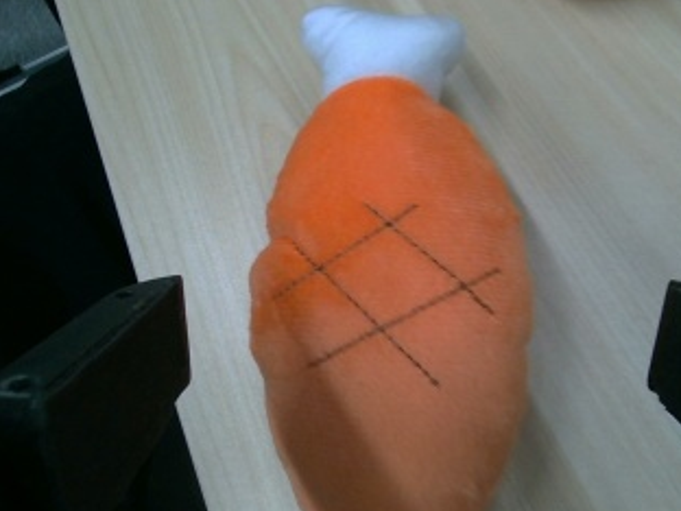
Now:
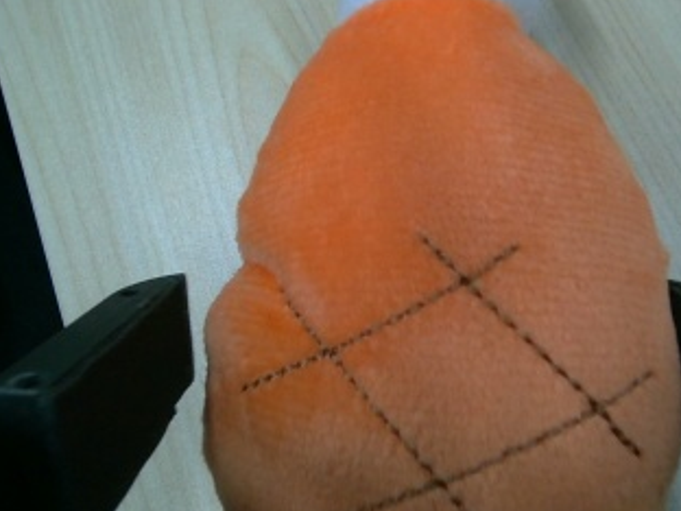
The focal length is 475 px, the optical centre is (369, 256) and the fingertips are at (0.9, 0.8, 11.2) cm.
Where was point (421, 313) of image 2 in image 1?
[367, 242]
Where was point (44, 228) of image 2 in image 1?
[132, 247]
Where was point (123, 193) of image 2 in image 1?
[186, 220]
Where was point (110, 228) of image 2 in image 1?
[177, 243]
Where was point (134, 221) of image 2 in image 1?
[193, 238]
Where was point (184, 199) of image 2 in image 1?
[227, 221]
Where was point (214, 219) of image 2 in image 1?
[248, 232]
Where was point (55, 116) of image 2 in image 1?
[139, 175]
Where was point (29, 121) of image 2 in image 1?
[121, 179]
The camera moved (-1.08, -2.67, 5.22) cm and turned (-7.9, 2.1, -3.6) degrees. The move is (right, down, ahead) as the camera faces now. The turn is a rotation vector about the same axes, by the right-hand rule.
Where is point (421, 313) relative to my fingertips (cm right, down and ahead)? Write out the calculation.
Same point in image 1: (367, 242)
Lens distortion: small
Corrected for the turn = (367, 242) rotated by (7.9, -2.1, 3.6) degrees = (352, 175)
Parallax in y = 175 - 313 = -138 px
Pixels from centre = 175 - 256 = -81 px
Depth = (focal length × move down - pixels from centre × move ahead) / parallax = (475 × (-2.67) - (-81) × 5.22) / (-138) = (-1268.25 - (-422.82)) / (-138) = -845.43 / (-138) = 6.1 cm
Right of the camera = (x - centre x) × depth / focal length = (421 - 369) × 6.1 / 475 = 0.7 cm
Down from the camera = (y - centre y) × depth / focal length = (313 - 256) × 6.1 / 475 = 0.7 cm
From the fingertips = (right, down, depth) - fingertips = (0.7, 0.7, 6.1) - (0.9, 0.8, 11.2) = (-0.2, -0.1, -5.1) cm
Would the fingertips close on that exact spot? maybe
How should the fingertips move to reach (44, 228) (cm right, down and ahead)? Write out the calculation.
Same point in image 1: (132, 247)
Lens distortion: small
Corrected for the turn = (132, 247) rotated by (7.9, -2.1, 3.6) degrees = (109, 164)
Parallax in x = 109 - 44 = 65 px
Pixels from centre = 109 - 369 = -260 px
Depth = (focal length × move right - pixels from centre × move ahead) / parallax = (475 × (-1.08) - (-260) × 5.22) / 65 = (-513 - (-1357.2)) / 65 = 844.2 / 65 = 13.0 cm
Right of the camera = (x - centre x) × depth / focal length = (44 - 369) × 13.0 / 475 = -8.9 cm
Down from the camera = (y - centre y) × depth / focal length = (228 - 256) × 13.0 / 475 = -0.8 cm
From the fingertips = (right, down, depth) - fingertips = (-8.9, -0.8, 13.0) - (0.9, 0.8, 11.2) = (-9.8, -1.6, 1.8) cm
Would the fingertips close on that exact spot? no
